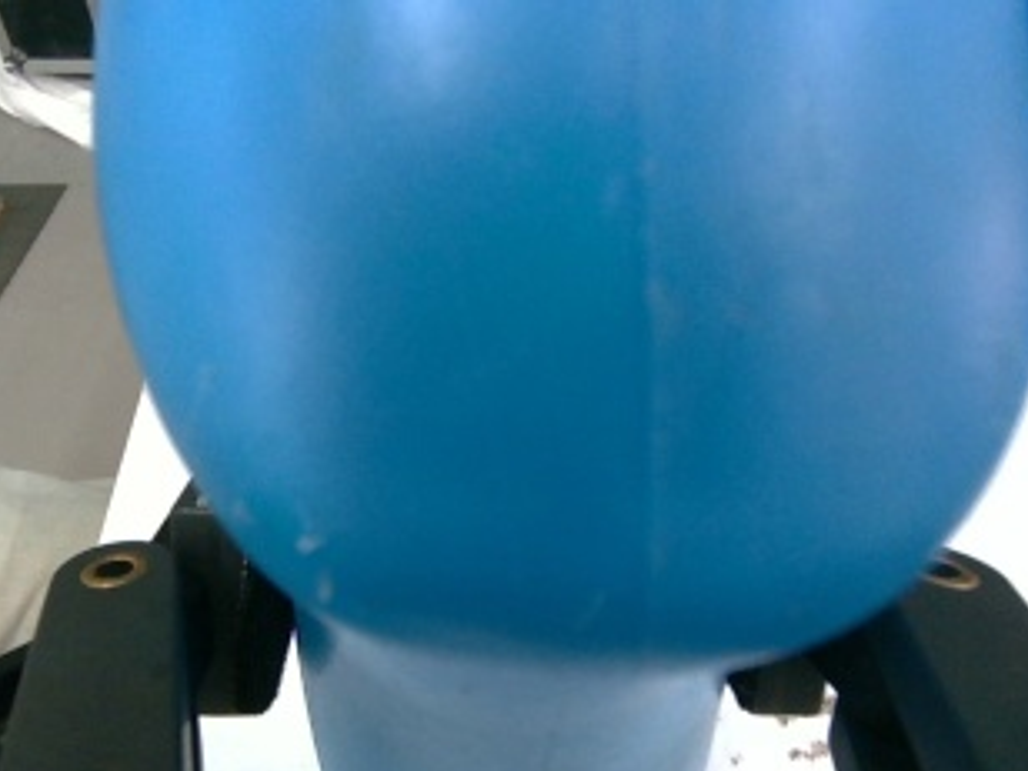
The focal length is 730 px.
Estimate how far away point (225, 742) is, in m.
0.22
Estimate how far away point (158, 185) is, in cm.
4.9
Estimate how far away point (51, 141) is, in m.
1.74
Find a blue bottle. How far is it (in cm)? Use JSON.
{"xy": [575, 335], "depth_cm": 4.4}
